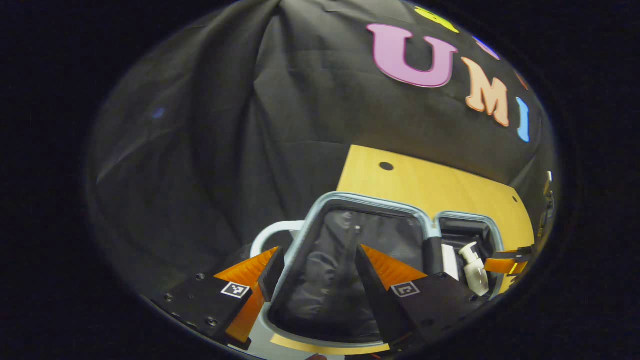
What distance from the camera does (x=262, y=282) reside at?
0.252ft

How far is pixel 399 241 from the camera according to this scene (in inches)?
9.28

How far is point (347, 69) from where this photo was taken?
0.407m

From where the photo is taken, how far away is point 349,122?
22.09 inches

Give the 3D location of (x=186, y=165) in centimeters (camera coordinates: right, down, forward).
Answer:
(-36.3, -5.4, 32.5)

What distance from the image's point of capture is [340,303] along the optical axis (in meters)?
0.153

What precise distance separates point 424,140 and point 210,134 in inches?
29.81

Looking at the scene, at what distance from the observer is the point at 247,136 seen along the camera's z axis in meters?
0.529

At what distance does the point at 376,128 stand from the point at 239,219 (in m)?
0.698

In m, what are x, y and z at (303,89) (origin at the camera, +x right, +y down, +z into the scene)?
(-0.059, -0.392, 0.494)

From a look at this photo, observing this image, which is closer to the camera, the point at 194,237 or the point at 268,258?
the point at 268,258

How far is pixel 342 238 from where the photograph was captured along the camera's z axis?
25.9 cm

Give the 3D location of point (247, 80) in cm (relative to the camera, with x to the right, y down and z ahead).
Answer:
(-24.9, -40.5, 40.5)

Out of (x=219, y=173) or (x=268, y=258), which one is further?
(x=219, y=173)

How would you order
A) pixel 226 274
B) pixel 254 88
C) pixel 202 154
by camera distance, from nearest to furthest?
pixel 226 274 → pixel 202 154 → pixel 254 88

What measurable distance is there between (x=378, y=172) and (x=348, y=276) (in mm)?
383

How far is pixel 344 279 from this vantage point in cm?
18.7

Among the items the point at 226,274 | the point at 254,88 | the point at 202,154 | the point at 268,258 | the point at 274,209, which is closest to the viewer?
the point at 226,274

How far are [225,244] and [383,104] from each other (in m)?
0.872

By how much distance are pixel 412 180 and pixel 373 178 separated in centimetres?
14.0

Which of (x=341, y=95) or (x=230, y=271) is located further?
(x=341, y=95)

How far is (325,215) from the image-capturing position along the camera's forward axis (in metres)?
0.287

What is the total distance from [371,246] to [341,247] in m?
0.051
